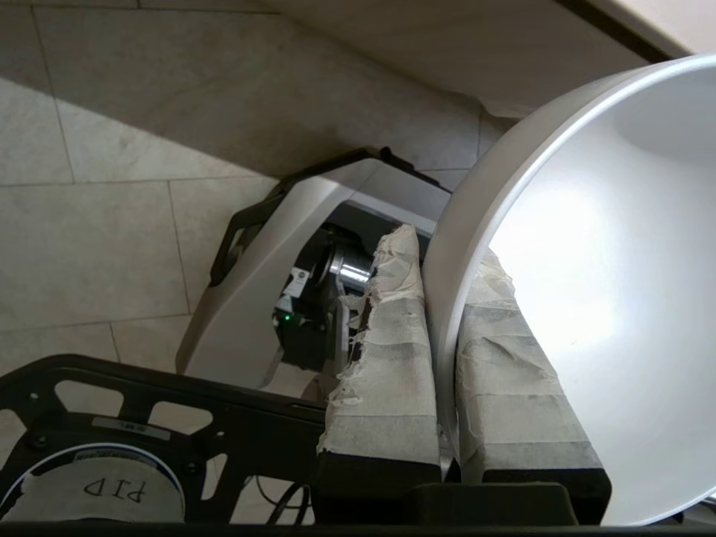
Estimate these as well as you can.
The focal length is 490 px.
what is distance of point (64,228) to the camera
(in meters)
Its depth is about 1.079 meters.
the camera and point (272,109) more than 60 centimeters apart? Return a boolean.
true
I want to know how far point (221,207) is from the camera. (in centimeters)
Looks like 111.4 centimeters.
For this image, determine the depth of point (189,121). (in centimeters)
Approximately 103.7 centimeters.
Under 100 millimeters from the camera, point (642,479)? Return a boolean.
false
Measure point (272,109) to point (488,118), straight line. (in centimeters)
Just about 49.6 centimeters.
